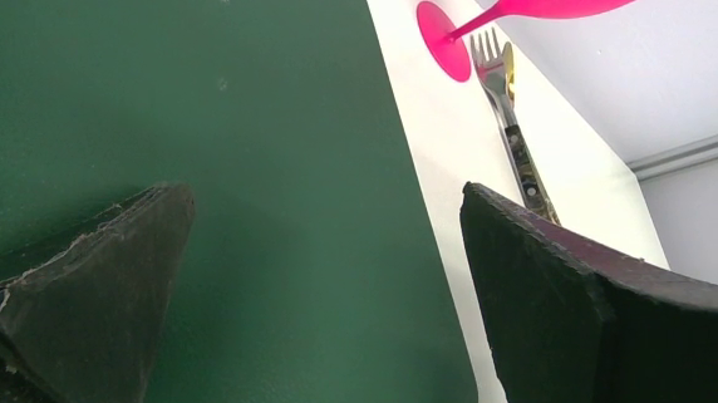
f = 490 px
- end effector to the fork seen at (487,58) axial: 9.7 inches
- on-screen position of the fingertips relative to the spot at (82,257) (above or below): above
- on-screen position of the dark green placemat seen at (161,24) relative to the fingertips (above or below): above
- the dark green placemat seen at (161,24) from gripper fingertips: 3.7 inches
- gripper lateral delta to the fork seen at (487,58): right 5.7 inches
